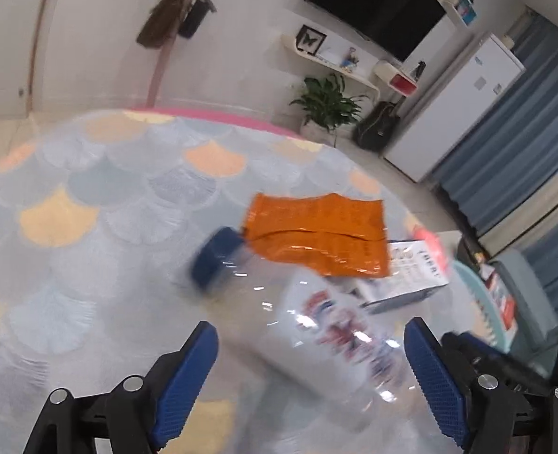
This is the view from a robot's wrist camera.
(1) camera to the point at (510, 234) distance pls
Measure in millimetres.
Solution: 2078 mm, roughly.
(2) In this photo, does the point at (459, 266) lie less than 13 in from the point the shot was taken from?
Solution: Nope
